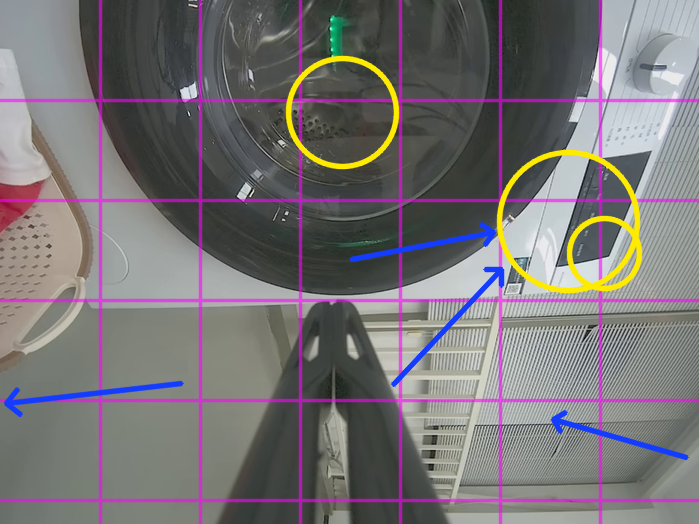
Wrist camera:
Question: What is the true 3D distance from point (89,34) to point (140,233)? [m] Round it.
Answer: 0.2 m

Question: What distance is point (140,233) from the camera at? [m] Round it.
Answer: 0.5 m

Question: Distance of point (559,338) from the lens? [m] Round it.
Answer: 1.7 m

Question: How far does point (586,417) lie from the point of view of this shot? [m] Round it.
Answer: 2.0 m

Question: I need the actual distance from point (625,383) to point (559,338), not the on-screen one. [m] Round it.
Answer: 0.5 m

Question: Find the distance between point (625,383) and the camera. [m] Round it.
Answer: 1.9 m

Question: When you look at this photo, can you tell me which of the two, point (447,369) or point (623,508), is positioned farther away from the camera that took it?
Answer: point (623,508)

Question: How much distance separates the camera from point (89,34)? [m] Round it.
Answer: 0.3 m

